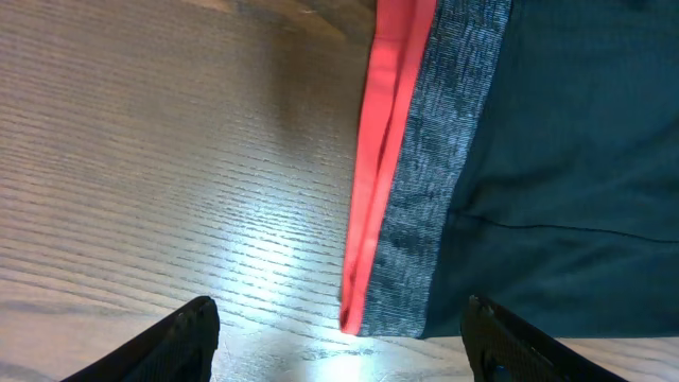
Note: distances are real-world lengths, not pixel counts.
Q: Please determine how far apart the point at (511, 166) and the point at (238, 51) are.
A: 16.9 centimeters.
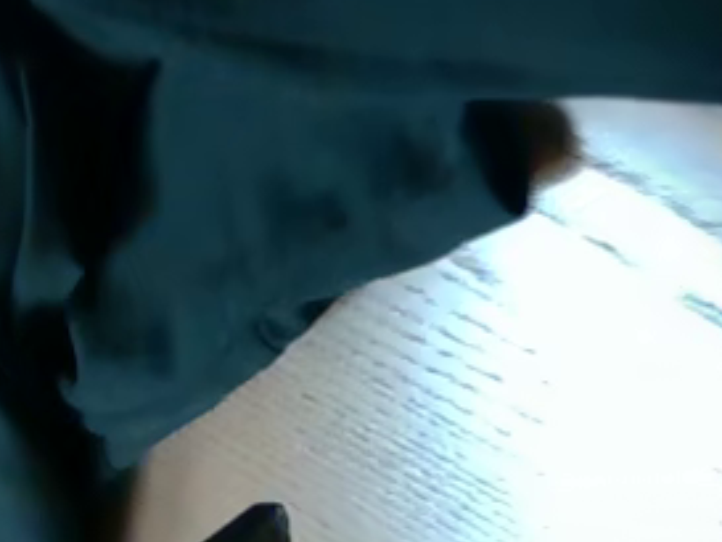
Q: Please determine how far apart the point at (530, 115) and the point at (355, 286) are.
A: 5.5 centimeters.
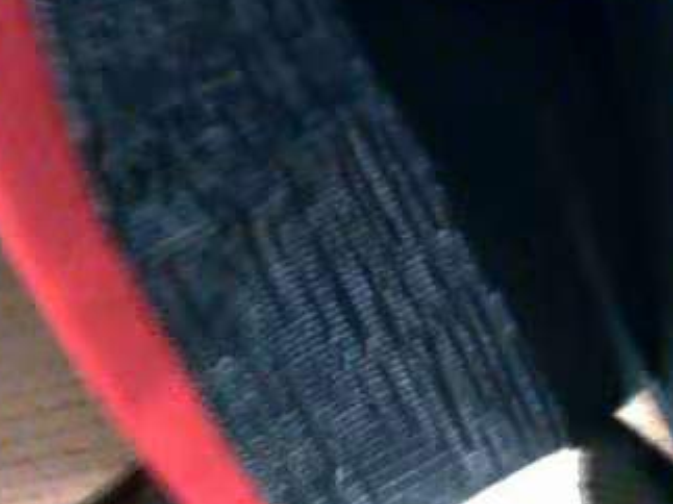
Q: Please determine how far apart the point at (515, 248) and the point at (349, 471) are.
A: 3.4 centimeters.
